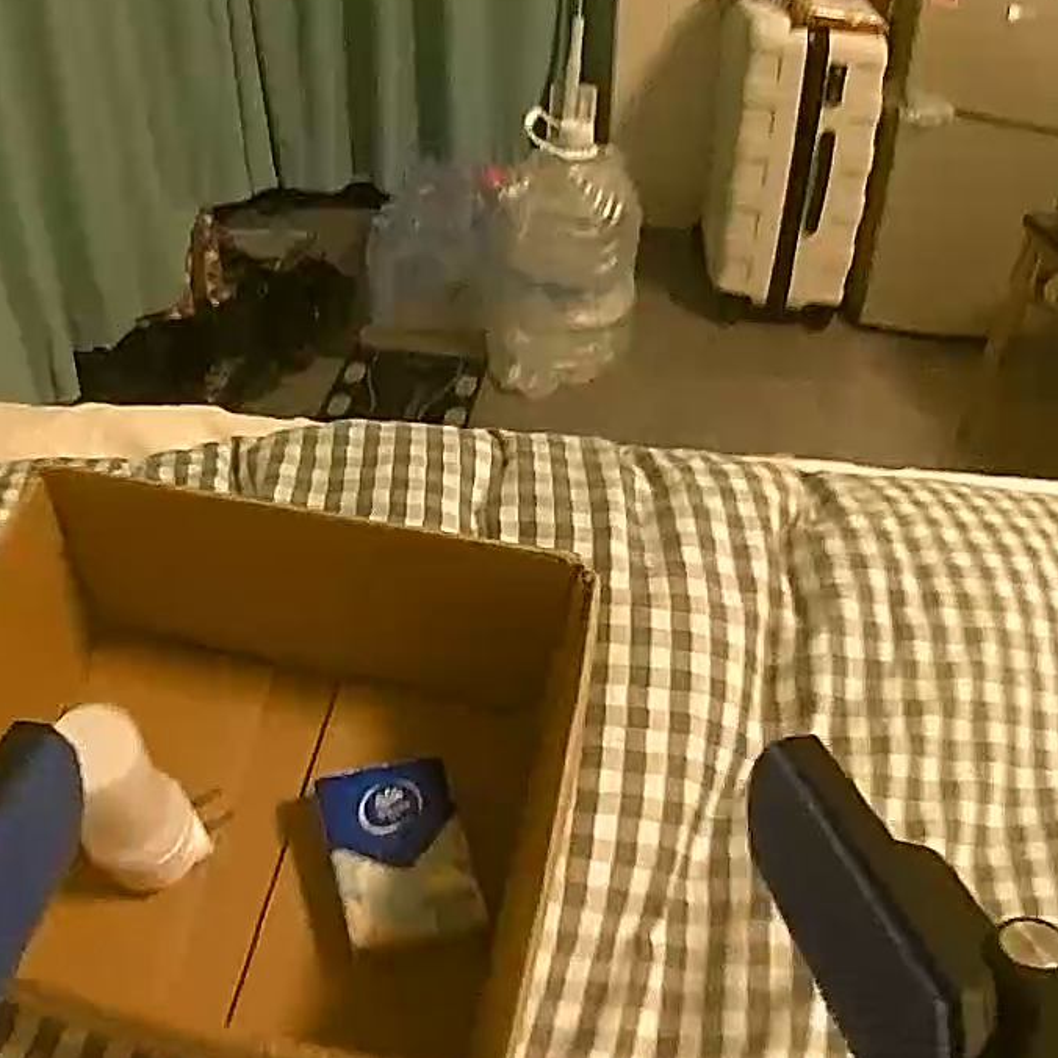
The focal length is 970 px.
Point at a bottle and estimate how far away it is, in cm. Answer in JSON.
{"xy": [572, 219], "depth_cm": 154.6}
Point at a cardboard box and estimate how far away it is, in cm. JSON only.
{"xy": [276, 651], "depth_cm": 41.7}
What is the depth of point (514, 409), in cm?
170.3
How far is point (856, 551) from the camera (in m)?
0.454
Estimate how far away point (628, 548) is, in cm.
46.2
